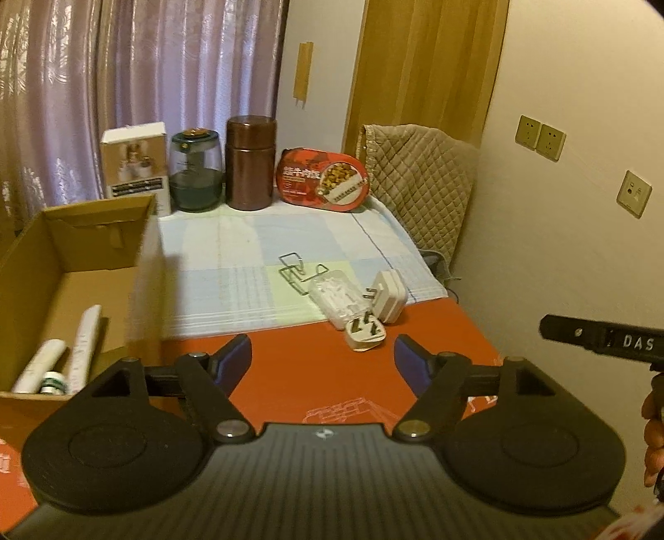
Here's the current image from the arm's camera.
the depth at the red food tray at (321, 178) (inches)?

Maybe 26.8 in.

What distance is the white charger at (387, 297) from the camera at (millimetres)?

It's 415 mm away.

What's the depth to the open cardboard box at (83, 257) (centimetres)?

I'd estimate 40.8 cm.

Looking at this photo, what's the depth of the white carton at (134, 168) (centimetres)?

The camera is 50.3 cm from the white carton at (134, 168).

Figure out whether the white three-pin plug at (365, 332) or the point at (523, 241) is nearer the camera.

The white three-pin plug at (365, 332), by the look of it.

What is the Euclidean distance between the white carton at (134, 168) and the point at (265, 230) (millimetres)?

Roughly 298 mm in a straight line.

